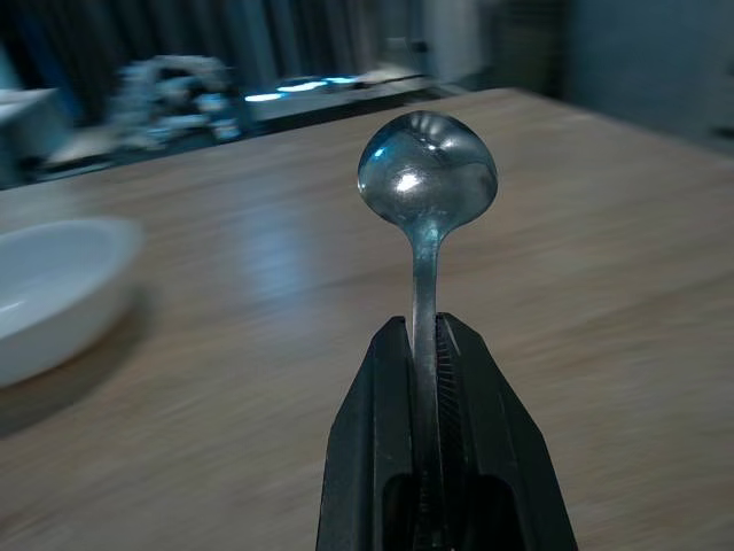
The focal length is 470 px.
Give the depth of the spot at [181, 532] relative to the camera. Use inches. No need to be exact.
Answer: 6 inches.
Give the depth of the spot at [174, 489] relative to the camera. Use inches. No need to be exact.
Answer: 7 inches.
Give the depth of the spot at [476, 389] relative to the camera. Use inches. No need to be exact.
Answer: 3 inches.
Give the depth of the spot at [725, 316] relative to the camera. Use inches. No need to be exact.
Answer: 9 inches.
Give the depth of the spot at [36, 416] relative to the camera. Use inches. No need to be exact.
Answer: 8 inches.
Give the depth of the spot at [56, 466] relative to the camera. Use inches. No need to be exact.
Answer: 7 inches.
